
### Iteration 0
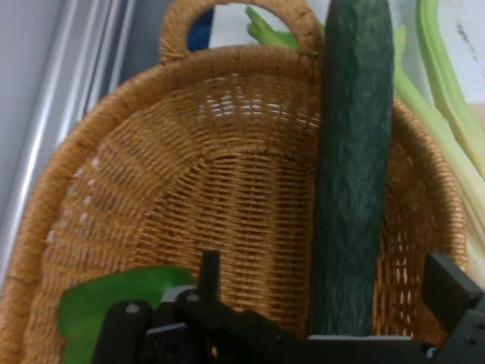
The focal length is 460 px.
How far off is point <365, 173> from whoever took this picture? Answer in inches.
9.3

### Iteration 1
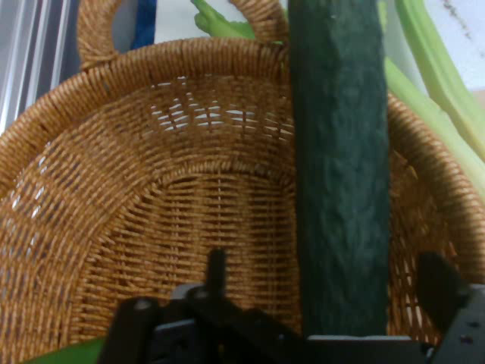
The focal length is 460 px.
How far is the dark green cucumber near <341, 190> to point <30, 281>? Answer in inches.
7.6
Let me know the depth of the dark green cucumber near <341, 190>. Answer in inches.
6.9
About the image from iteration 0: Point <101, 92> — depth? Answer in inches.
20.2

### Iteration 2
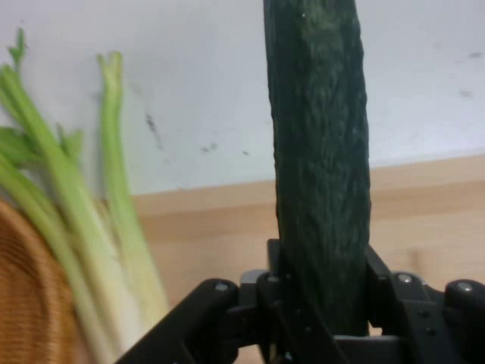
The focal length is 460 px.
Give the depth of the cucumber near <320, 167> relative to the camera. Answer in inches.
5.4
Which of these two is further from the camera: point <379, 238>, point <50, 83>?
point <50, 83>
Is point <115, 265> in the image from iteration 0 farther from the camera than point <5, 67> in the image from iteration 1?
no
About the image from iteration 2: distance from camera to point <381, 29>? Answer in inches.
16.8
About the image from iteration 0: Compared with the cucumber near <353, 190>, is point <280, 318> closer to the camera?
no
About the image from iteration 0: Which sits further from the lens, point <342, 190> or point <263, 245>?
point <263, 245>
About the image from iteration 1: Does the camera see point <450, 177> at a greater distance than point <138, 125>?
no
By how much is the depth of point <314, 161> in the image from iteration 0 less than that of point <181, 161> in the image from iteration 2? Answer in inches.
3.1
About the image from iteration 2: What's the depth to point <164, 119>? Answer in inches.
16.9
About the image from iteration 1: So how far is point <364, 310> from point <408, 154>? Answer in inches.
2.9
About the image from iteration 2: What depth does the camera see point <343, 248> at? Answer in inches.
5.6
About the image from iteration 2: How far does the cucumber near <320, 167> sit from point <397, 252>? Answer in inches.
9.9
